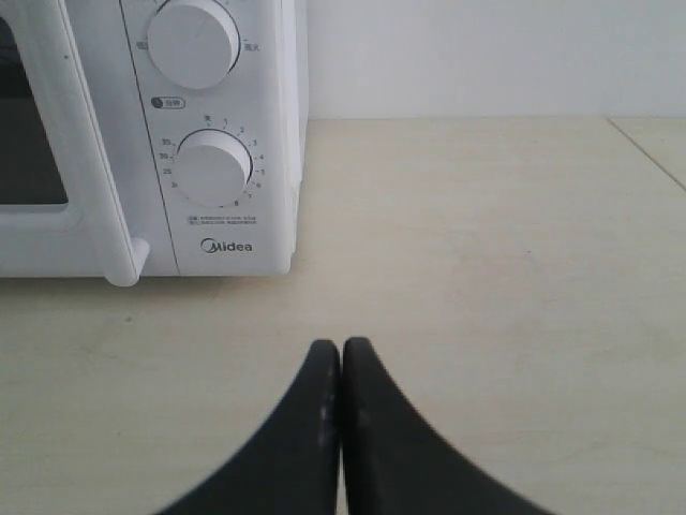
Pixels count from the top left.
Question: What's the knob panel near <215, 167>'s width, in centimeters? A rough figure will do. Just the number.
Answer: 4

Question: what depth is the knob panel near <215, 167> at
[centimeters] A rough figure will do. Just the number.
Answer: 32

